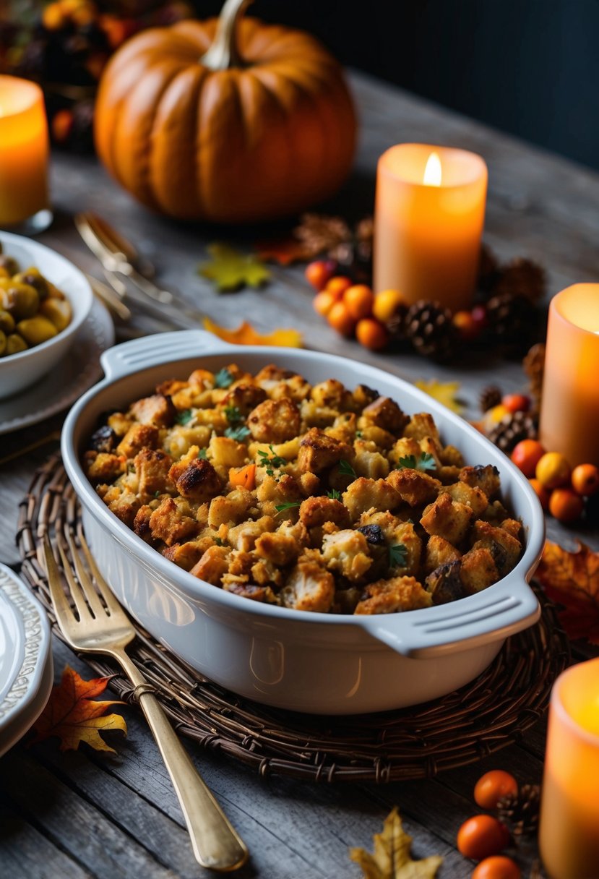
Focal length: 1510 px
Physically, out of the lit candle near 430,223 and the baked stuffing near 302,494, the larger is the baked stuffing.
A gripper closing on the lit candle near 430,223 needs an opening of about 84 mm.
The white ceramic bowl near 284,633 is approximately 184 mm in width.
From where the picture was taken, the gold fork near 113,641 is about 858 mm away.
